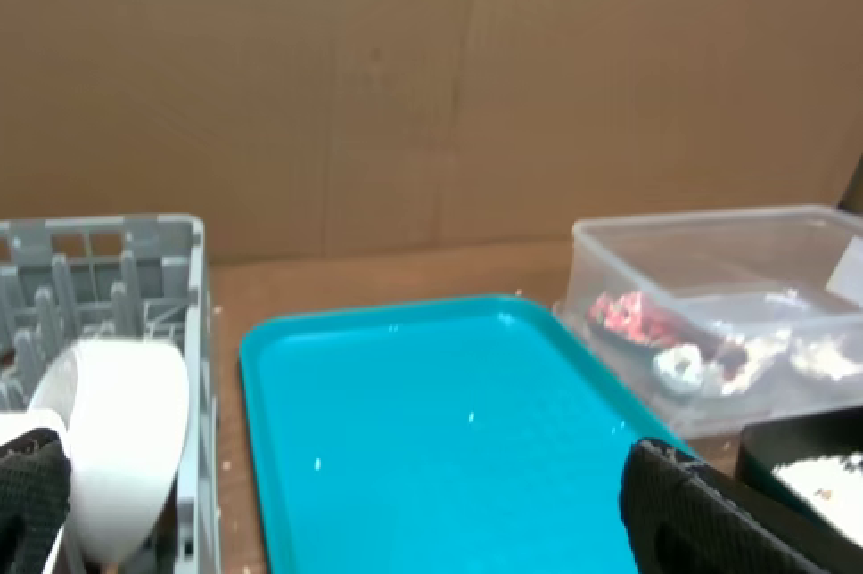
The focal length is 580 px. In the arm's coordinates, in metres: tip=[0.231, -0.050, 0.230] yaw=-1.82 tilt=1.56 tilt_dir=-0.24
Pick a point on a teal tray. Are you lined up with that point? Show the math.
Teal tray: at (446, 425)
Going straight down, the gripper lands: below the image
Error right in the image ~ 0.088 m
Error up in the image ~ 0.269 m
Image right, in the arm's axes = (cos(yaw), sin(yaw)) = (cos(-1.82), sin(-1.82)) = (-0.247, -0.969)
Image up, in the arm's axes = (-sin(yaw), cos(yaw)) = (0.969, -0.247)
Move = error right * image right + error up * image up = 0.088 * (-0.247, -0.969) + 0.269 * (0.969, -0.247) = (0.239, -0.152) m
Goal = tip + move = (0.231, -0.050) + (0.239, -0.152) = (0.470, -0.202) m
Length of the move = sqrt(0.239**2 + (-0.152)**2) = 0.283 m
Lined up (within 0.02 m)? 0.283 >= 0.02, so no
